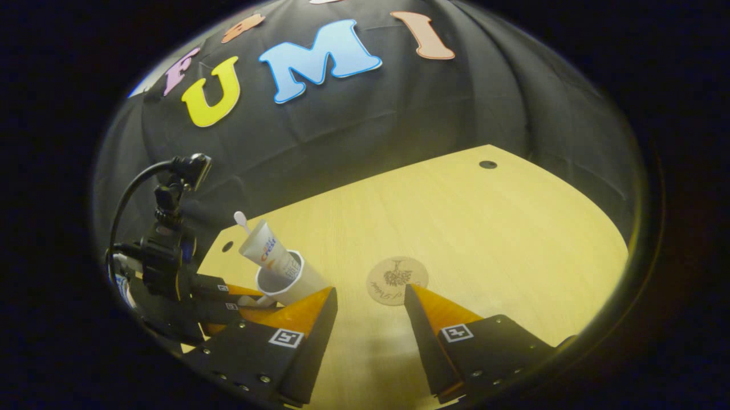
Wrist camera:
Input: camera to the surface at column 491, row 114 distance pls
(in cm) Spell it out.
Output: forty-two centimetres
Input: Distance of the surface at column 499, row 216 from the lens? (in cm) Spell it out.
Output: twenty-five centimetres
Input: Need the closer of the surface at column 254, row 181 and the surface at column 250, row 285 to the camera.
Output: the surface at column 250, row 285
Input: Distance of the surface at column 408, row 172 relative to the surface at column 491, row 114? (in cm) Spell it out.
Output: forty-two centimetres
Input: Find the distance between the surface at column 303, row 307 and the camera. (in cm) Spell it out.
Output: eleven centimetres
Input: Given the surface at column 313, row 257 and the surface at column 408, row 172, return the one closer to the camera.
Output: the surface at column 313, row 257
